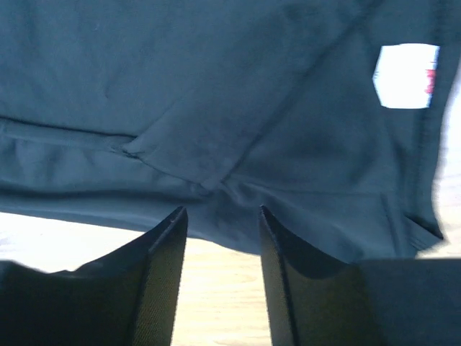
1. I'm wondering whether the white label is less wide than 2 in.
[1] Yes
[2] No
[1] Yes
